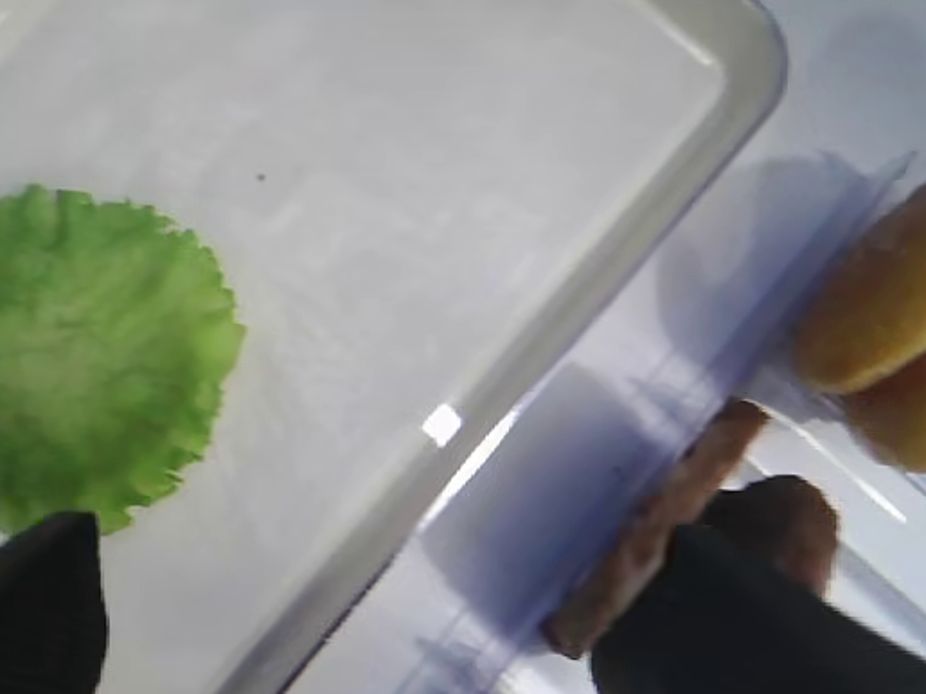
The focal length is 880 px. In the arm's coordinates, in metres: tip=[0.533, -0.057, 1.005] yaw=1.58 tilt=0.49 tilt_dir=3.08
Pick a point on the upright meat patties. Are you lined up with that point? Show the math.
Upright meat patties: at (653, 516)
Spot straight below the gripper: (364, 512)
Error right in the image ≈ 0.074 m
Error up in the image ≈ 0.003 m
Image right, in the arm's axes = (cos(yaw), sin(yaw)) = (cos(1.58), sin(1.58)) = (-0.009, 1.000)
Image up, in the arm's axes = (-sin(yaw), cos(yaw)) = (-1.000, -0.009)
Move = error right · image right + error up · image up = 0.074 · (-0.009, 1.000) + 0.003 · (-1.000, -0.009) = (-0.004, 0.074) m
Target = tip + move = (0.533, -0.057) + (-0.004, 0.074) = (0.529, 0.017) m
Distance to move = √((-0.004)² + 0.074²) = 0.074 m
Lined up (within 0.02 m)? 0.074 ≥ 0.02, so no
